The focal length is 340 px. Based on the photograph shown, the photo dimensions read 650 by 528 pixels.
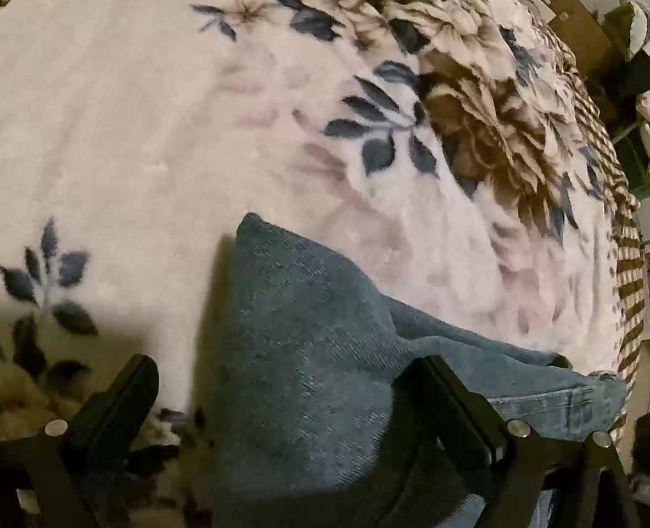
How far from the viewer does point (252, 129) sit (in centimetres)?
17.8

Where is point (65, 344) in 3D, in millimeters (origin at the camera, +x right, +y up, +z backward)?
(-114, -37, -114)

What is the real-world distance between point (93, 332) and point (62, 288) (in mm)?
26

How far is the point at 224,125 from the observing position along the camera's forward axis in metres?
0.172

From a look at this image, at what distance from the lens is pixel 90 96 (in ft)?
0.470

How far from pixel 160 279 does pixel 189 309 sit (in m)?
0.020

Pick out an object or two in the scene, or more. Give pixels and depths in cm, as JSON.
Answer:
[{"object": "floral blanket", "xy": [90, 135], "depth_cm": 14.1}]

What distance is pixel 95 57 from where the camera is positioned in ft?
0.483

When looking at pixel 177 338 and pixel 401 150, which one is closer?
pixel 177 338

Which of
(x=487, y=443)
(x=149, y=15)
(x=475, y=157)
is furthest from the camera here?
(x=475, y=157)

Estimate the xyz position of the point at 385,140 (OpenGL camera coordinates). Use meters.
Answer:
(0.041, 0.080, -0.209)

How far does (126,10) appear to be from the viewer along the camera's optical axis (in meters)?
0.161

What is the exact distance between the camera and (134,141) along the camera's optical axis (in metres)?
0.150

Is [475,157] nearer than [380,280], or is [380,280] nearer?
[380,280]

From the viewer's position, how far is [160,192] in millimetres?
152

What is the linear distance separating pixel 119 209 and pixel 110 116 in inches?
2.28

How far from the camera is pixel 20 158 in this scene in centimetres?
12.2

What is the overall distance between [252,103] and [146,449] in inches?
7.55
